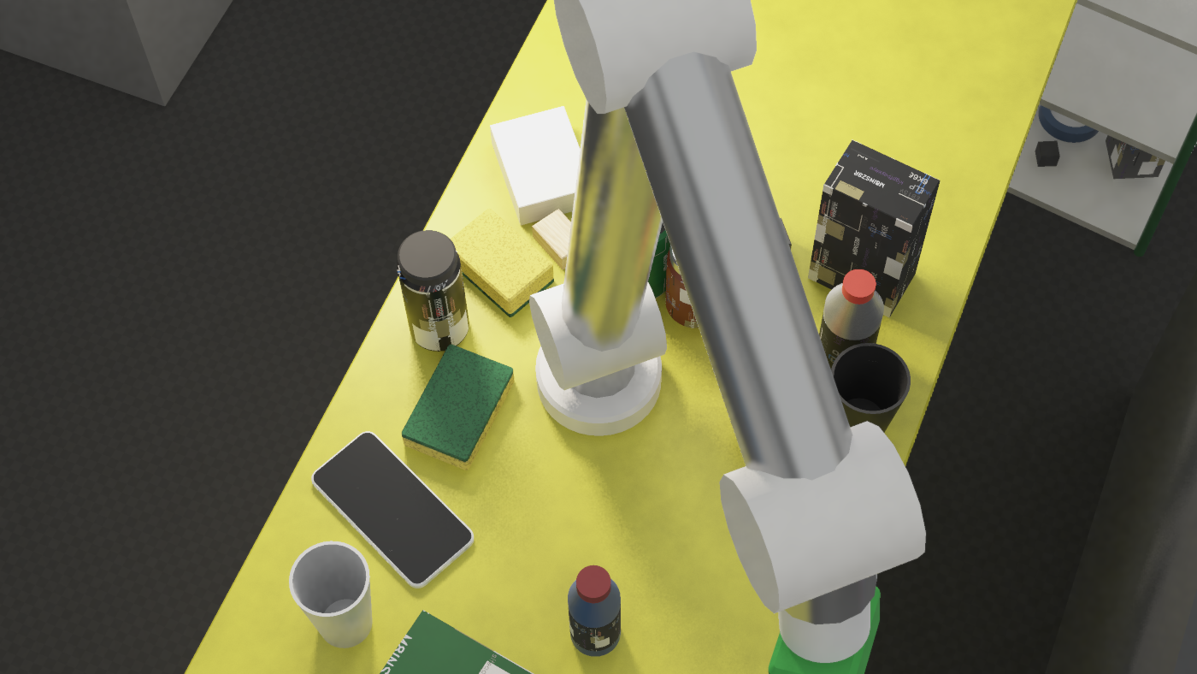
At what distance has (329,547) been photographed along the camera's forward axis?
1.656m

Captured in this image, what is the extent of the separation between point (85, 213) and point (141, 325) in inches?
9.28

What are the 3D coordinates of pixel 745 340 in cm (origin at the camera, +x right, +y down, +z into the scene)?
(9.1, 0.2, 116.3)

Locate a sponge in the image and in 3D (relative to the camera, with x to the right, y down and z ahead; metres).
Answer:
(458, 406), at (-0.135, 0.067, 1.809)

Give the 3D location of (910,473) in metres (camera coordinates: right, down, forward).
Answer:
(0.460, 0.201, 2.770)

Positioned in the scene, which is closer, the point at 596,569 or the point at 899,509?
the point at 899,509

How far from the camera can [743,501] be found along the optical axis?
1168 millimetres

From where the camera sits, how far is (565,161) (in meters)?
1.934

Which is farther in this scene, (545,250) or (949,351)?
(949,351)

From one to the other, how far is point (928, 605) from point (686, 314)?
0.991 meters

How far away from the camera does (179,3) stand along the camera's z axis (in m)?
3.025

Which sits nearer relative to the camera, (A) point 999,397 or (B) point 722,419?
(B) point 722,419

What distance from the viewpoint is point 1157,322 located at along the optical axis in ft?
9.472

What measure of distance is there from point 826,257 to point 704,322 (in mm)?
693

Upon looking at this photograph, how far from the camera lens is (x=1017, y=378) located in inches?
111.95

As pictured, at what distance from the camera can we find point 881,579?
2690mm

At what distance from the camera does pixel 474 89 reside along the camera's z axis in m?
3.115

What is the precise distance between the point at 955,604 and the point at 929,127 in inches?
36.28
